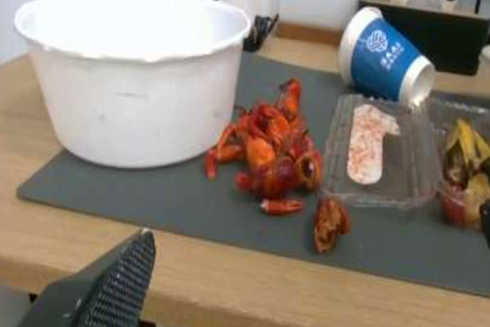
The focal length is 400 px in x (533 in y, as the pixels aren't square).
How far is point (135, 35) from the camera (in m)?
0.457
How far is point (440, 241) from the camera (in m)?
0.307
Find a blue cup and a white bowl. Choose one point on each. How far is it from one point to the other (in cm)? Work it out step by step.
Blue cup: pixel (380, 62), depth ~ 49.6 cm
White bowl: pixel (136, 66), depth ~ 29.4 cm
Gap in the image plane ~ 23.6 cm
Depth gap = 49.6 - 29.4 = 20.2 cm
Total distance = sqrt(gap in the image plane**2 + depth gap**2) = sqrt(23.6**2 + 20.2**2) = 31.1 cm
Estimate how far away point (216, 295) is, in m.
0.247
